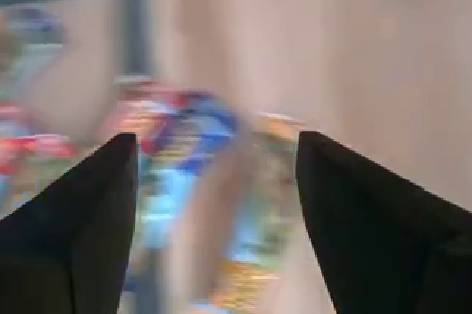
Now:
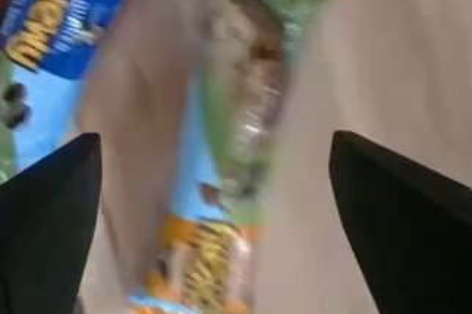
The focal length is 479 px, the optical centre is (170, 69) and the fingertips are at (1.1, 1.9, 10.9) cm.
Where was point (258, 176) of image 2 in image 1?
[277, 244]
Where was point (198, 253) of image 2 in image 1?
[236, 280]
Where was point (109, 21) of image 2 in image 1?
[217, 150]
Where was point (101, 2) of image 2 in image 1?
[214, 140]
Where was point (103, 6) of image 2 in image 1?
[214, 142]
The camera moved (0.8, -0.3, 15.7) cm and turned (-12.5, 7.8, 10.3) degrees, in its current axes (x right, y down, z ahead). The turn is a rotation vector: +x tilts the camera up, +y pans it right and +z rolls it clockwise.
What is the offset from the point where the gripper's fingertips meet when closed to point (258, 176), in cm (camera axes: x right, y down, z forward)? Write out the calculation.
In image 1: (277, 244)
Lens distortion: small
With the camera's turn undone = (277, 244) rotated by (12.5, -7.8, -10.3) degrees = (225, 116)
Disparity in y = 116 - 176 = -60 px
Pixels from centre = 116 - 69 = 47 px
Depth = (focal length * move down - pixels from centre * move ahead) / disparity = (479 * (-0.3) - 47 * 15.7) / (-60) = (-143.7 - 737.9) / (-60) = -881.6 / (-60) = 14.7 cm
Right of the camera = (x - centre x) * depth / focal length = (258 - 170) * 14.7 / 479 = 2.7 cm
Down from the camera = (y - centre y) * depth / focal length = (176 - 69) * 14.7 / 479 = 3.3 cm
Offset = (right, down, depth) - fingertips = (2.7, 3.3, 14.7) - (1.1, 1.9, 10.9) = (1.6, 1.4, 3.8) cm
Between the fingers? no
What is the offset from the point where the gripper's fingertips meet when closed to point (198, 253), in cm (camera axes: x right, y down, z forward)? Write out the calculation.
In image 1: (236, 280)
Lens distortion: small
With the camera's turn undone = (236, 280) rotated by (12.5, -7.8, -10.3) degrees = (193, 155)
Disparity in y = 155 - 253 = -98 px
Pixels from centre = 155 - 69 = 86 px
Depth = (focal length * move down - pixels from centre * move ahead) / disparity = (479 * (-0.3) - 86 * 15.7) / (-98) = (-143.7 - 1350.2) / (-98) = -1493.9 / (-98) = 15.2 cm
Right of the camera = (x - centre x) * depth / focal length = (198 - 170) * 15.2 / 479 = 0.9 cm
Down from the camera = (y - centre y) * depth / focal length = (253 - 69) * 15.2 / 479 = 5.8 cm
Offset = (right, down, depth) - fingertips = (0.9, 5.8, 15.2) - (1.1, 1.9, 10.9) = (-0.2, 3.9, 4.3) cm
Between the fingers? no
